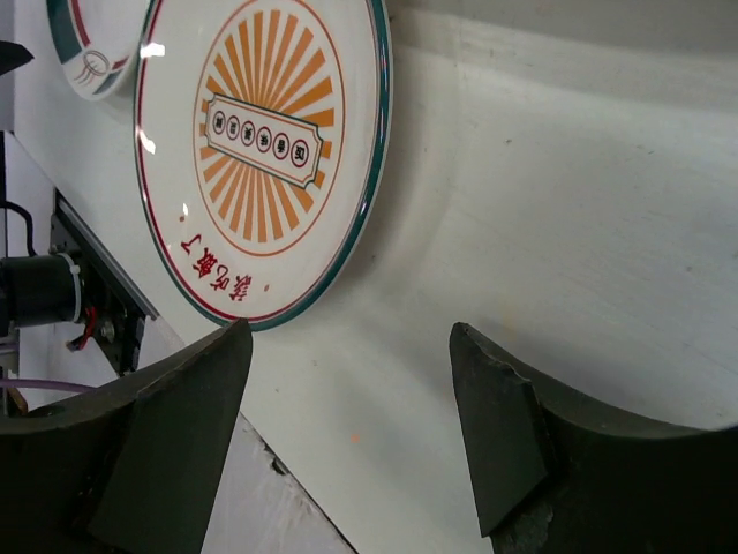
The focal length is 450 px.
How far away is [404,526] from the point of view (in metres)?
0.195

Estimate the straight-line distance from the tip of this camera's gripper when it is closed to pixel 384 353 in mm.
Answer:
47

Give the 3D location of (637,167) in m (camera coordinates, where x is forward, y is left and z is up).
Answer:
(0.124, -0.074, 0.032)

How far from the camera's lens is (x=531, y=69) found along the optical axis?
0.140 metres

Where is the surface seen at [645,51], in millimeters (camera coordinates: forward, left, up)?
(120, -74, 63)

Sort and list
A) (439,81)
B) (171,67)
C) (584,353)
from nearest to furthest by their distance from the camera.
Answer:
1. (584,353)
2. (439,81)
3. (171,67)

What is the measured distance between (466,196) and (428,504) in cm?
12.5

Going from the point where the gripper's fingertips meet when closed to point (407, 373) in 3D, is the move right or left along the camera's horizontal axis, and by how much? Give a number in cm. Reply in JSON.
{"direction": "right", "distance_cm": 2.2}

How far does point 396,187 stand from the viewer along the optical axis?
0.180m

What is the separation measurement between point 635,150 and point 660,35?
1.16 inches

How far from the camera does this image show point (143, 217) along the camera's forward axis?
0.337 m

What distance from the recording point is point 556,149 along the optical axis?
13.8 cm

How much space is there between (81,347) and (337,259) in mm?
371

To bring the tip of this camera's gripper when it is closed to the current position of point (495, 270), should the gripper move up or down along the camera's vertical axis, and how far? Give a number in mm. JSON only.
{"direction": "up", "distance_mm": 21}

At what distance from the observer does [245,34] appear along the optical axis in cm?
22.4

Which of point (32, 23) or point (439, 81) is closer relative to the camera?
point (439, 81)

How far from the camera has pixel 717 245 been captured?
0.375 feet

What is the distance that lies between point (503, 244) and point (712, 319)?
2.42 inches

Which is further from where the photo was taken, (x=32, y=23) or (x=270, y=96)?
(x=32, y=23)

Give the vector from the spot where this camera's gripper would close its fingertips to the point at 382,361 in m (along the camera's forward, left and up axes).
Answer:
(0.045, -0.012, -0.017)

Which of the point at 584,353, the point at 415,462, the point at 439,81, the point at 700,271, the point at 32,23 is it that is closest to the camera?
the point at 700,271

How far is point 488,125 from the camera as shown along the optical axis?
0.152 metres

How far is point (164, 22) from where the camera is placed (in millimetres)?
249

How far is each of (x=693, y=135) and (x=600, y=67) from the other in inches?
1.26

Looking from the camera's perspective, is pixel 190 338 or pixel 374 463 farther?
pixel 190 338

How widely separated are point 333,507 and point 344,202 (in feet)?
0.493

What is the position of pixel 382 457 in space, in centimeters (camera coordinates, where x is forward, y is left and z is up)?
(20.0, -0.6, -7.7)
